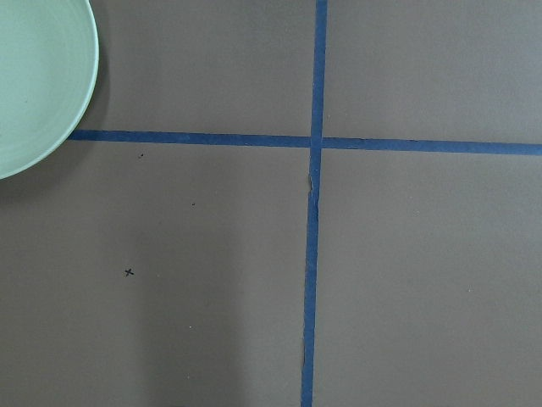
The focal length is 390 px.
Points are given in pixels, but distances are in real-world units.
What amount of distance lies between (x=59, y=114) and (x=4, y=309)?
0.19m

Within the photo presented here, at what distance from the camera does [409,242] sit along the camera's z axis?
1.170 ft

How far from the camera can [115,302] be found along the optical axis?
359mm

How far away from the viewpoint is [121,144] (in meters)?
0.36

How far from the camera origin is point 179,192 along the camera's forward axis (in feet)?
1.18

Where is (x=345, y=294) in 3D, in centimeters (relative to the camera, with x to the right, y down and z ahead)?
(6.7, 8.4, 35.7)

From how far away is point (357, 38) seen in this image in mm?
358

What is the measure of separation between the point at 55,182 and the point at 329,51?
0.28 meters

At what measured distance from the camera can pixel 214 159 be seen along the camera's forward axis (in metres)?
0.36

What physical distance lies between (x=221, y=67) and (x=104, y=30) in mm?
113

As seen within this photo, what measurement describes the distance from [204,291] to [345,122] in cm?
20.1

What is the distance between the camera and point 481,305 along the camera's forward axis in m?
0.36

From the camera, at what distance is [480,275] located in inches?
14.02

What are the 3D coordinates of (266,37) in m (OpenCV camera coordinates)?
(-0.005, -0.151, 0.359)

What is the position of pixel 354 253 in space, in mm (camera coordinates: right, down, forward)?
(75, 47, 357)

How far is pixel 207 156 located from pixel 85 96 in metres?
0.11

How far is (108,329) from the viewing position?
1.180ft

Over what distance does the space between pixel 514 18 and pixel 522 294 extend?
25.3 centimetres
